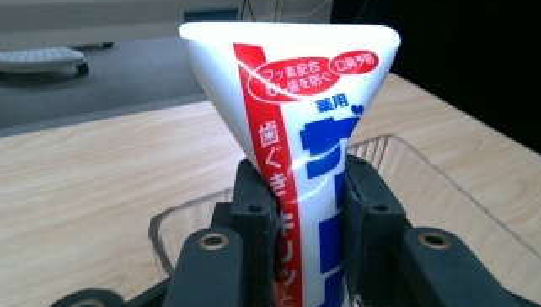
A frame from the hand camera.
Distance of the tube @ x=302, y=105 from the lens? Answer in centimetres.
I'd estimate 8.8 cm.
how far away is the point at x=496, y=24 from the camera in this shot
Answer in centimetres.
Close to 92.8 cm.
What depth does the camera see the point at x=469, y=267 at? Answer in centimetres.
Estimated at 6.3 cm.
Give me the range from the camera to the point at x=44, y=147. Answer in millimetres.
It's 309 mm away.
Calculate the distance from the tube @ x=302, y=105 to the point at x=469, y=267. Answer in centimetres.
They're about 4.8 cm apart.
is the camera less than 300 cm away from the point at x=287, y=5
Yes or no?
yes
